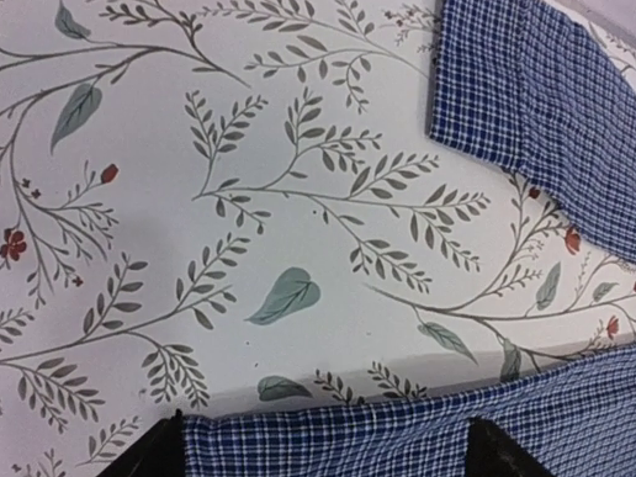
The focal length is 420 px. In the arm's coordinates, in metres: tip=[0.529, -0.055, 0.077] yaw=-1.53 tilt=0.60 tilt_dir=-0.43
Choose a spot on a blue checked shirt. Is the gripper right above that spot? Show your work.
Blue checked shirt: pixel (625, 422)
Spot straight below the gripper: (270, 370)
Error right in the picture ≈ 0.252 m
Error up in the picture ≈ -0.076 m
Picture right, in the arm's axes = (cos(yaw), sin(yaw)) = (cos(-1.53), sin(-1.53)) = (0.041, -0.999)
Picture up, in the arm's axes = (-sin(yaw), cos(yaw)) = (0.999, 0.041)
Move = error right * picture right + error up * picture up = 0.252 * (0.041, -0.999) + (-0.076) * (0.999, 0.041) = (-0.066, -0.255) m
Target = tip + move = (0.529, -0.055) + (-0.066, -0.255) = (0.463, -0.310) m
Distance to move = sqrt((-0.066)^2 + (-0.255)^2) = 0.263 m
Lined up (within 0.02 m)? 0.263 >= 0.02, so no
